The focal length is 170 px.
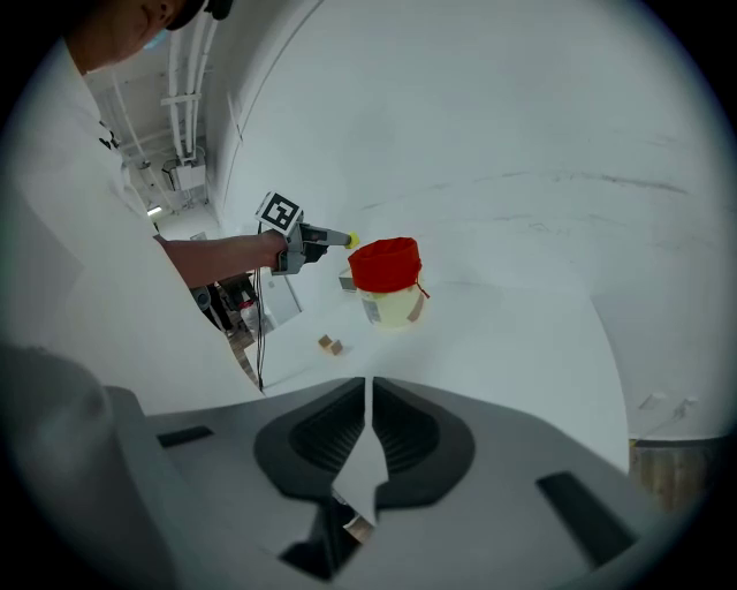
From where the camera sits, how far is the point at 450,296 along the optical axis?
483mm

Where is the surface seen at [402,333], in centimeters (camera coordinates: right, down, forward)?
(8.2, 9.9, 41.0)

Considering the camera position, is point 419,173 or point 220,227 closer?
point 419,173

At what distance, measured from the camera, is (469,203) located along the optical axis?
16.20 inches

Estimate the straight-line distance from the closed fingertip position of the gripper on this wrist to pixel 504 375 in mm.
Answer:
279

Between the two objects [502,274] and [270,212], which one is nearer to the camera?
[270,212]

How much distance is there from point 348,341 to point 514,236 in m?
0.523

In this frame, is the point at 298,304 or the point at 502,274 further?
the point at 298,304

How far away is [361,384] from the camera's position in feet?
0.328

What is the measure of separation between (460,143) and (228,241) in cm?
57.9

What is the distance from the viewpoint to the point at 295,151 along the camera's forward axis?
730mm

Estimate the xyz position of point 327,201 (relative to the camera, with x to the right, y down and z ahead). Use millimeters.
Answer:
(-193, -433, 758)

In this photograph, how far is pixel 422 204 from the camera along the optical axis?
0.501 metres

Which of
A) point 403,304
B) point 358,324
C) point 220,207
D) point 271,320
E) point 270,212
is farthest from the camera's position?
point 220,207

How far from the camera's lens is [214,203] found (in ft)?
9.632

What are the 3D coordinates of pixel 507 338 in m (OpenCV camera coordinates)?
(0.279, 0.092, 0.291)

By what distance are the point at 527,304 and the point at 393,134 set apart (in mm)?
621

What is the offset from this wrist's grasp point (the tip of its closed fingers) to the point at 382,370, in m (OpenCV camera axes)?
(0.035, 0.101, 0.221)

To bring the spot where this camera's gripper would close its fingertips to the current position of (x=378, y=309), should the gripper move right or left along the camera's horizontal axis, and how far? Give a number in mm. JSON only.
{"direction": "right", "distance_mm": 31}

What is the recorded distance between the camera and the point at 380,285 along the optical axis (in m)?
0.388

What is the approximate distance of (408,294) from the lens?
15.82 inches

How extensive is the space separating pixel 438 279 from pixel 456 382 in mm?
401

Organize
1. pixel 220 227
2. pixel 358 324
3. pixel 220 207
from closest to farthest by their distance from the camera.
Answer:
pixel 358 324
pixel 220 207
pixel 220 227

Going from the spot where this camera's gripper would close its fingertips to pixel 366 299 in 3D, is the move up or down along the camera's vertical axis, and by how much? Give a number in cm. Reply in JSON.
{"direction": "up", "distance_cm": 3.7}

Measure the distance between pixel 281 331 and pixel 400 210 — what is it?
592 mm

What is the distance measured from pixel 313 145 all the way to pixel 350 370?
91.5 cm

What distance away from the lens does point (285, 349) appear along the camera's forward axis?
474 mm
